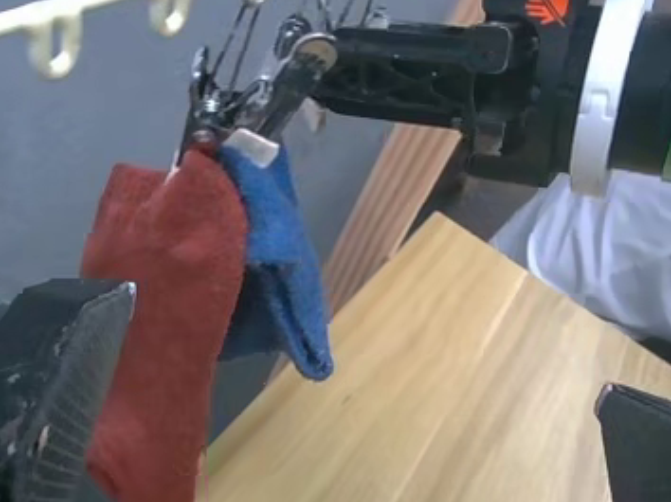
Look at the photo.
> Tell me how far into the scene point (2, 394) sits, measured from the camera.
About 6.7 cm
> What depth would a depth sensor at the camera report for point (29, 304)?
About 8.2 cm
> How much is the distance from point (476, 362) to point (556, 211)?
About 55.6 cm
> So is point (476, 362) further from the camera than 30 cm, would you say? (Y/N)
Y
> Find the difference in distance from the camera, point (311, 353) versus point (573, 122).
About 7.5 cm
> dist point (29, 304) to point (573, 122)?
About 19.3 cm
